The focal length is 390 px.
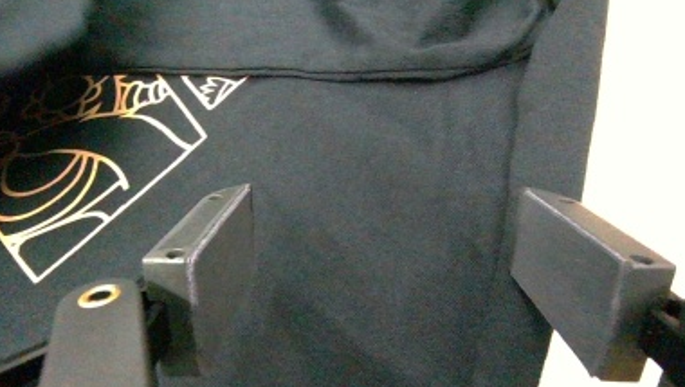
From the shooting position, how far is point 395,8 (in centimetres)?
16.0

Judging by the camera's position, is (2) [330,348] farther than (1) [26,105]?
No

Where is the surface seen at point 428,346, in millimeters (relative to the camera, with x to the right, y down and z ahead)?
(22, 39, 99)

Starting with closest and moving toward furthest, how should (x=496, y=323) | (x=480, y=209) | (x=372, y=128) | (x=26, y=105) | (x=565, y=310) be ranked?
(x=565, y=310), (x=496, y=323), (x=480, y=209), (x=372, y=128), (x=26, y=105)

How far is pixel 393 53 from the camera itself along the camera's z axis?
15.1cm

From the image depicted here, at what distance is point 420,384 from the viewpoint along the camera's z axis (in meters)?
0.09

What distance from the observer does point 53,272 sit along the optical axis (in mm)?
124

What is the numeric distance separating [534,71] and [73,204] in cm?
16.8

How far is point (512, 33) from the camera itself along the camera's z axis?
148mm

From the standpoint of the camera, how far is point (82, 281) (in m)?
0.12

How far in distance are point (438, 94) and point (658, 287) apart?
0.10 meters

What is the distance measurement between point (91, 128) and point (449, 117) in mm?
143

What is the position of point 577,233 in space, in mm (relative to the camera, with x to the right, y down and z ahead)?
(43, 7, 71)

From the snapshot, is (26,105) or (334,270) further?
(26,105)

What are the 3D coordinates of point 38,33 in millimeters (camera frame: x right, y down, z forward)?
(-102, -54, 131)

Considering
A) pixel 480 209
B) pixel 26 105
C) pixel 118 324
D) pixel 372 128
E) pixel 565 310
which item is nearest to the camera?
pixel 118 324

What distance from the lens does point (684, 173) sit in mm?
118

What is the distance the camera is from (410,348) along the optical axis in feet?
0.33

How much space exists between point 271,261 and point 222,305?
46 mm

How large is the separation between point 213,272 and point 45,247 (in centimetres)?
10.2

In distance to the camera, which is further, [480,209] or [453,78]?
[453,78]

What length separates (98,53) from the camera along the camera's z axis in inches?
7.22
